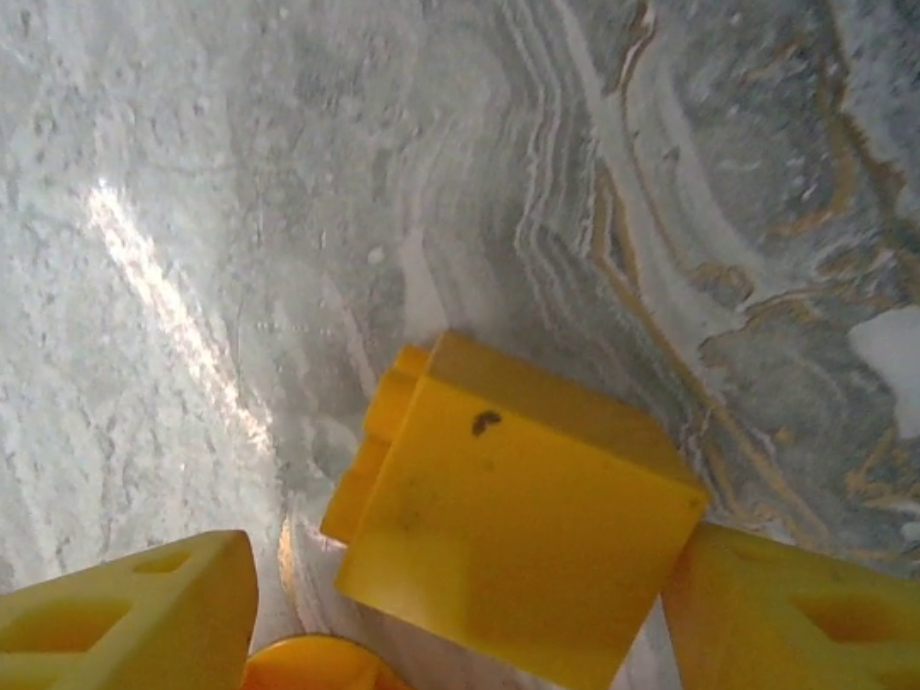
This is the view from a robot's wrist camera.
1. Where is the orange-yellow plastic brick near (515, 511) vertically relative to where my hand is pointing, in the wrist camera image?
up: 1.3 centimeters
2. Compute the lateral displacement of the orange-yellow plastic brick near (515, 511) from the center of the fingertips.
right: 0.7 centimeters
